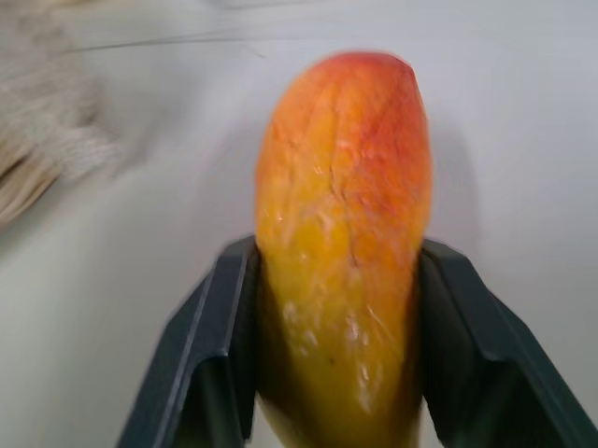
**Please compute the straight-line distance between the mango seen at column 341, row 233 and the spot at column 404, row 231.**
13 millimeters

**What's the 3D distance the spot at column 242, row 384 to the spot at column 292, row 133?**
51 millimeters

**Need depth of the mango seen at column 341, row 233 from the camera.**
67 millimeters

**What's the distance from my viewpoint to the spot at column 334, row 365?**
63 millimeters

